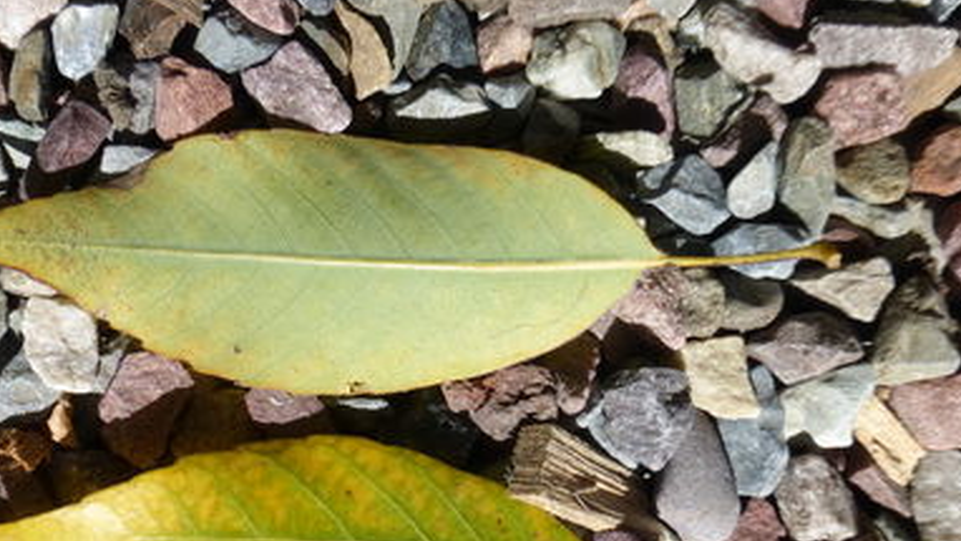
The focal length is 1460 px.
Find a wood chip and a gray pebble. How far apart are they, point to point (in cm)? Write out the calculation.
Wood chip: pixel (577, 481), depth ≈ 20.2 cm
Gray pebble: pixel (698, 489), depth ≈ 20.7 cm
Gap across the image ≈ 1.8 cm
Depth gap = 20.7 − 20.2 = 0.5 cm
Distance = √(gap across the image² + depth gap²) = √(1.8² + 0.5²) = 1.9 cm
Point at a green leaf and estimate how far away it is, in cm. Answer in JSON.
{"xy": [330, 260], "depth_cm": 19.0}
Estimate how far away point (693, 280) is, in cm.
20.8
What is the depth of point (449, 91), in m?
0.205
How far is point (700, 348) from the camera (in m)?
0.209
